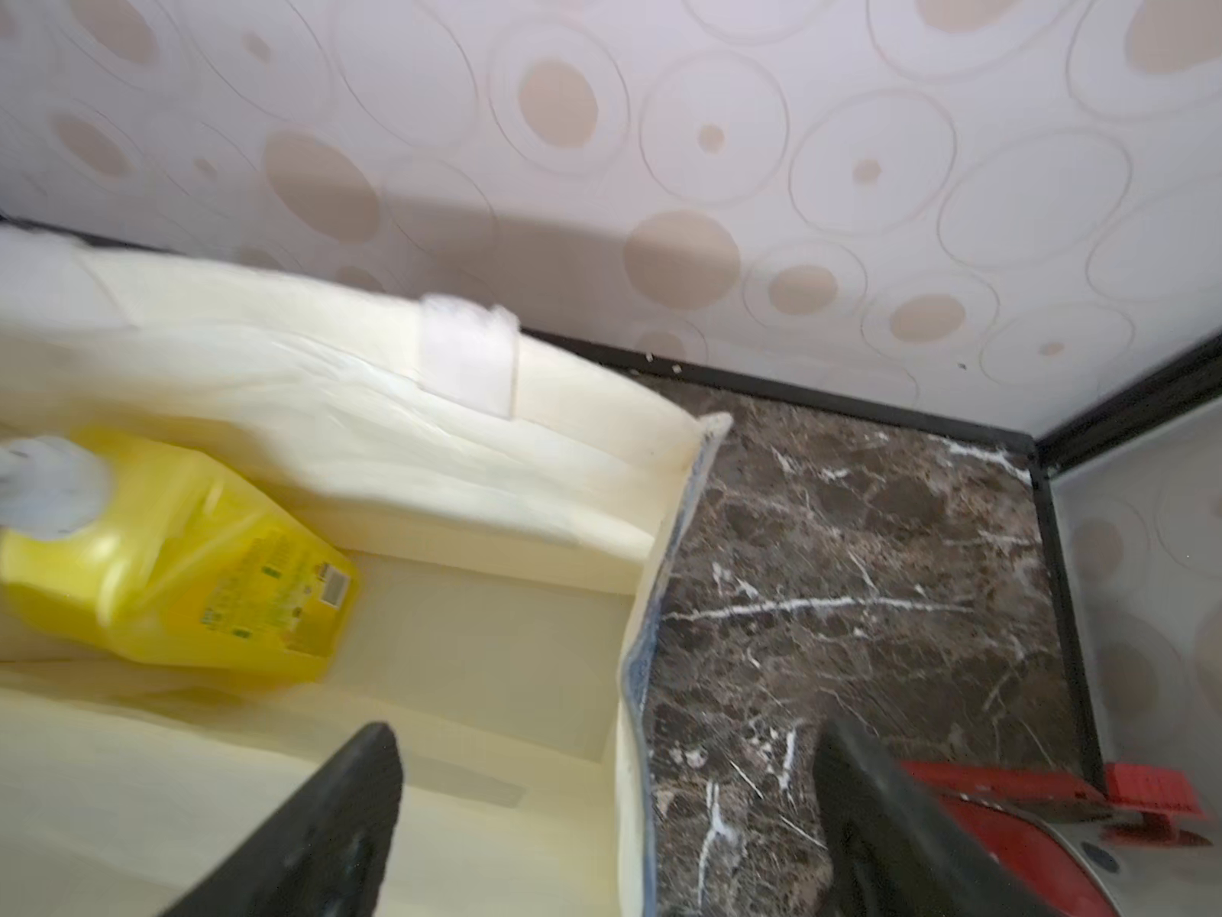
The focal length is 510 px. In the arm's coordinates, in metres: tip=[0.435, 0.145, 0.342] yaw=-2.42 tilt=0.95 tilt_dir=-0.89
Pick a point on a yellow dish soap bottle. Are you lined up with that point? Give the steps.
Yellow dish soap bottle: pixel (152, 558)
Where the gripper would land if it went straight down: (582, 749)
Gap right in the image ≈ -0.191 m
Gap up in the image ≈ 0.066 m
Image right, in the arm's axes = (cos(yaw), sin(yaw)) = (cos(-2.42), sin(-2.42)) = (-0.751, -0.661)
Image up, in the arm's axes = (-sin(yaw), cos(yaw)) = (0.661, -0.751)
Move = gap right × image right + gap up × image up = -0.191 × (-0.751, -0.661) + 0.066 × (0.661, -0.751) = (0.187, 0.077) m
Goal = tip + move = (0.435, 0.145) + (0.187, 0.077) = (0.622, 0.222) m
Length of the move = √(0.187² + 0.077²) = 0.202 m
Lined up (within 0.02 m)? 0.202 ≥ 0.02, so no
